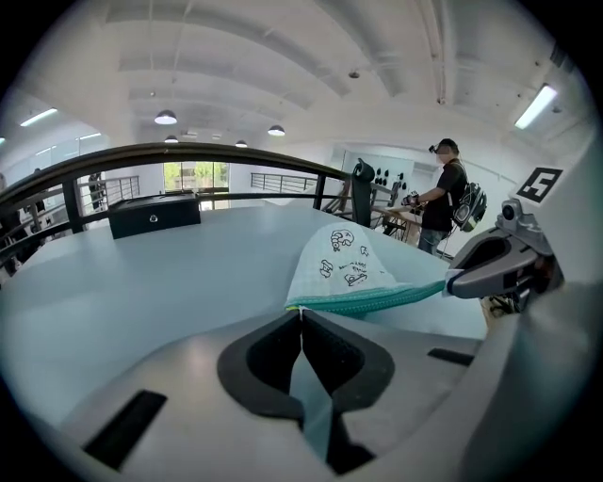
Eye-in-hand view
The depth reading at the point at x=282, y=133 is 3.847 m.
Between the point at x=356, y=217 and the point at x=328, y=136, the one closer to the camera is the point at x=356, y=217.
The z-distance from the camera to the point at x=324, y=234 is 0.228 m.
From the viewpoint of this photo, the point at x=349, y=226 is 0.229 m away.
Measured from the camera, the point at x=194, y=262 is 0.216 m away.
